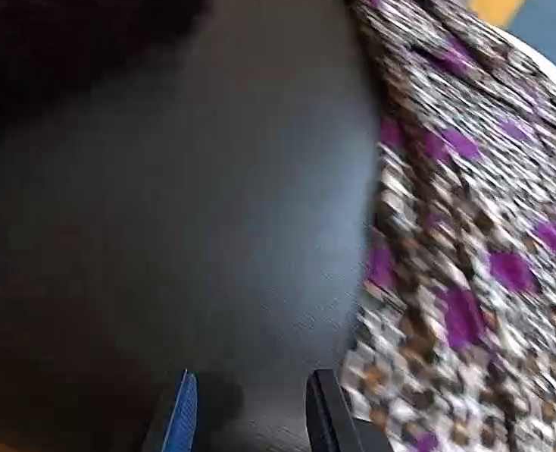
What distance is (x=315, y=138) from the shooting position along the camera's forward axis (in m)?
0.213

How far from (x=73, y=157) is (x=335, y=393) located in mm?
119

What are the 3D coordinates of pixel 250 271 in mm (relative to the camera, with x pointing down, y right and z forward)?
(16, -9, 159)

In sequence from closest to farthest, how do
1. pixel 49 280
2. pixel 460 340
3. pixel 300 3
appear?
pixel 49 280, pixel 460 340, pixel 300 3

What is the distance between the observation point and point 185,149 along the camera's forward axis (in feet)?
0.583

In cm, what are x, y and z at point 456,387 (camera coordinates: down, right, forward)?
(6.1, 7.0, 16.4)

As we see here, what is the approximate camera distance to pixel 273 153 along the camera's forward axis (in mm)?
197

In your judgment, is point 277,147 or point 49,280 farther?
point 277,147

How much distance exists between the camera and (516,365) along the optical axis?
185 millimetres

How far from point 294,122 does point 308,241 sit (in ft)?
0.216

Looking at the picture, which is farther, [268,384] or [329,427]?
[268,384]

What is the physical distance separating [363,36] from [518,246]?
0.566ft

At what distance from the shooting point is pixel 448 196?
22.0 cm

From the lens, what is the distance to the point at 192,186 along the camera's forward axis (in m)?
0.169

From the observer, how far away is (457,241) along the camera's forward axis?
0.206 meters

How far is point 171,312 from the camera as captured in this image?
5.46 inches

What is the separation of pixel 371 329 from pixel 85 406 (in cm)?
10.1

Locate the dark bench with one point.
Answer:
(107,221)
